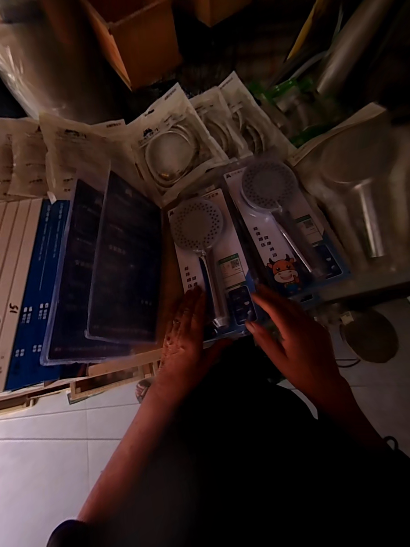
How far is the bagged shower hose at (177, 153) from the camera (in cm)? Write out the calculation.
Endpoints: (145, 111), (193, 183)
Real span ≈ 21.2 cm
Apparent span = √((193 - 145)² + (183 - 111)²) = 87 px
Focal length ≈ 210 px
Distance from the camera = focal length · real span / apparent span = 210 · 21.2 / 87 = 51.2 cm
